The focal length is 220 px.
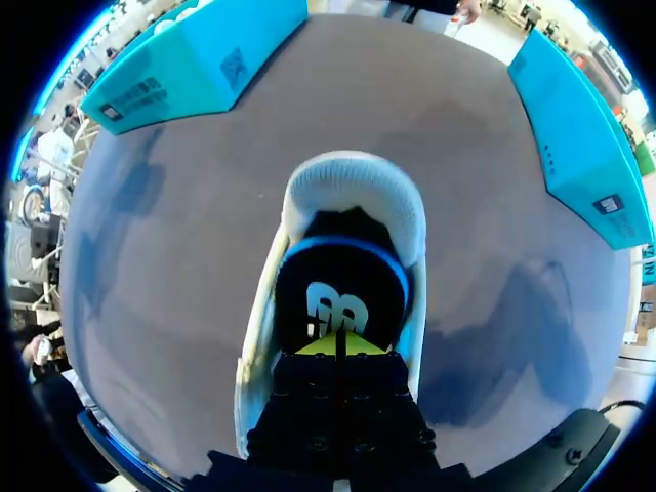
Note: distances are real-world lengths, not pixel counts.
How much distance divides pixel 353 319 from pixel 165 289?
0.201 m

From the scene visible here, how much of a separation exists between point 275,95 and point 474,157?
23.0cm

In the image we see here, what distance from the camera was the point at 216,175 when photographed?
7.05 inches

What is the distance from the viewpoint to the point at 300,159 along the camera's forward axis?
0.180 meters

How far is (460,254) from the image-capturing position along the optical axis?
0.556ft

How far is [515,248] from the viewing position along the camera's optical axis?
170 millimetres

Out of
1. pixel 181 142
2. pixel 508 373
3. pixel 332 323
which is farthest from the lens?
pixel 181 142

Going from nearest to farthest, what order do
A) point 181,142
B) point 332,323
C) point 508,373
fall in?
point 332,323 → point 508,373 → point 181,142

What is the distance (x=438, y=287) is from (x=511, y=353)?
0.416ft

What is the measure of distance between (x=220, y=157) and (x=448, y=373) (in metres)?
0.305

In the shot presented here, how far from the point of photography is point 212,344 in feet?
0.525

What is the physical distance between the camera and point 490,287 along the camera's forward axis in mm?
166

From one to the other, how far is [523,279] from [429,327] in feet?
0.398

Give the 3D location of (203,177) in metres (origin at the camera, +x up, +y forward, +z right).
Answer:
(0.076, 0.179, -0.143)

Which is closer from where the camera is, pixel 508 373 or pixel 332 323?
pixel 332 323

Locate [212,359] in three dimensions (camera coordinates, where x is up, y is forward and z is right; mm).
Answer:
(-101, 158, -122)

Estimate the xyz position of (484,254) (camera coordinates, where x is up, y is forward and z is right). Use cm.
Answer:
(-0.2, 17.0, 13.2)

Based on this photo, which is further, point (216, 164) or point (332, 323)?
point (216, 164)

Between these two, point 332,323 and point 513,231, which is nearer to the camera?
point 332,323

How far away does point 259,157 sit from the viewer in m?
0.180

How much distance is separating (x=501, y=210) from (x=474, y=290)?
9.0 centimetres

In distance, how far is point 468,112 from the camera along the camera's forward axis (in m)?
0.189

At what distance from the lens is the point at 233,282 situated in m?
0.167
